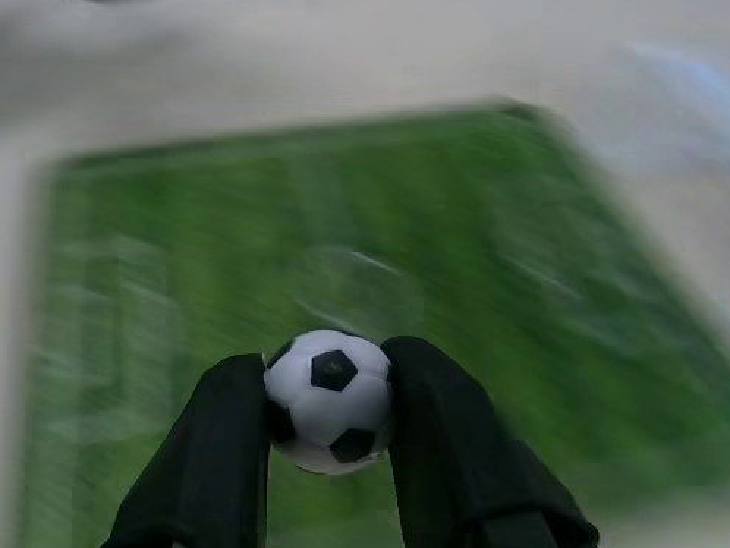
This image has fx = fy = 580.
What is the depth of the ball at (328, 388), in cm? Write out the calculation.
Real size ≈ 2.2 cm
Opposite edges: (328, 328), (328, 474)
Size in pixels = 474 − 328 = 146 px
Depth = focal length × real size ÷ size in pixels = 580 × 2.2 ÷ 146 = 8.7 cm
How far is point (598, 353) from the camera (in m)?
0.19
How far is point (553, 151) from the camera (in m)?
0.25
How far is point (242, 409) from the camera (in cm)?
7.6
